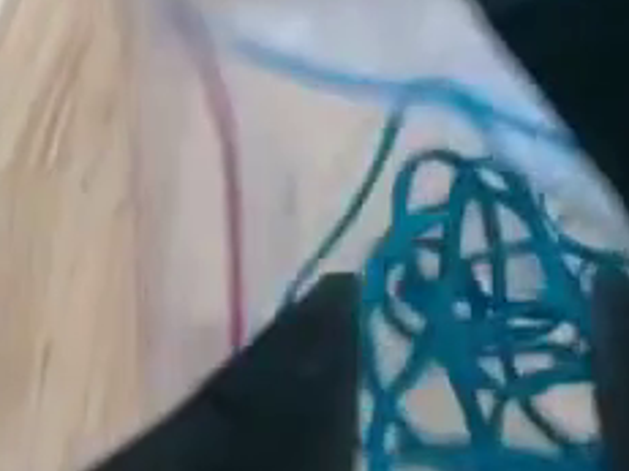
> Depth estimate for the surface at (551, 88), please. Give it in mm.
Around 104 mm.
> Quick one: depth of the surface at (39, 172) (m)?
Roughly 0.342 m.
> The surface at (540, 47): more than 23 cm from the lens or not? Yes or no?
no
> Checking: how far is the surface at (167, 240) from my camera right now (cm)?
That's 32.2 cm.
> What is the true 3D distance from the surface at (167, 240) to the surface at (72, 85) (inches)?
approx 3.2 in
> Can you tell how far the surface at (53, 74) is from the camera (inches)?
About 14.1 in.
